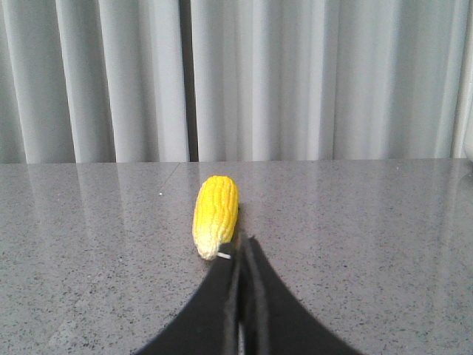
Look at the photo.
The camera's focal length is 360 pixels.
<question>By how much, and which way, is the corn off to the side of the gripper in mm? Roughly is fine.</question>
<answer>24mm to the left, more or less.</answer>
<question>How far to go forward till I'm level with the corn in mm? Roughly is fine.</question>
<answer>About 243mm, forward only.</answer>
